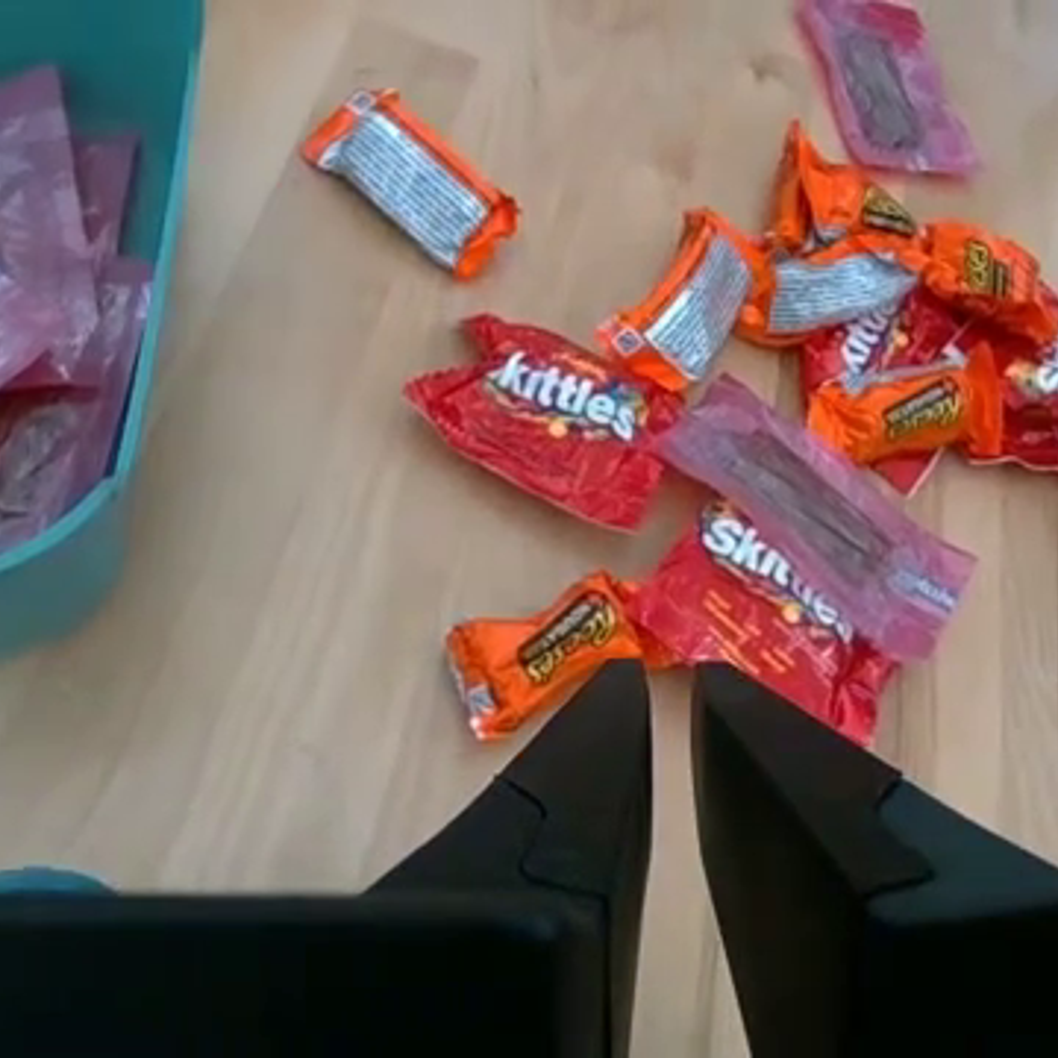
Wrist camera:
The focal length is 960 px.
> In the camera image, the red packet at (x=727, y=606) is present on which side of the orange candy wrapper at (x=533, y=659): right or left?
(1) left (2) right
2
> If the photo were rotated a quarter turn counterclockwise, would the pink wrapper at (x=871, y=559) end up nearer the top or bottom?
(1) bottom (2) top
2
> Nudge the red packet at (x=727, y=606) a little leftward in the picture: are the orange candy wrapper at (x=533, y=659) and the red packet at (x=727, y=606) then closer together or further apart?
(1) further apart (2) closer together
2
